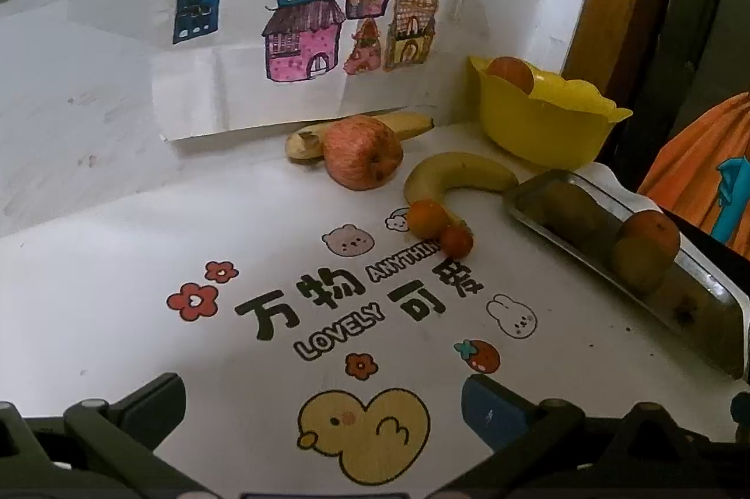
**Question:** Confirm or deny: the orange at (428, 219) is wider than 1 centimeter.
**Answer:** Yes.

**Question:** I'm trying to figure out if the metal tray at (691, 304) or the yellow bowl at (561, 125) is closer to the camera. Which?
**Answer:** The metal tray.

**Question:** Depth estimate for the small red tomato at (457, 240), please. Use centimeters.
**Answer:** ~31.9 centimeters.

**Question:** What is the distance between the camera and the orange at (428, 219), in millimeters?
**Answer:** ~328 millimeters.

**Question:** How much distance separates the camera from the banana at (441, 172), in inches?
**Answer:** ~14.9 inches.

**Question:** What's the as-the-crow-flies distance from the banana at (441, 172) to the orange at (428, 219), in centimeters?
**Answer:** ~7.6 centimeters.

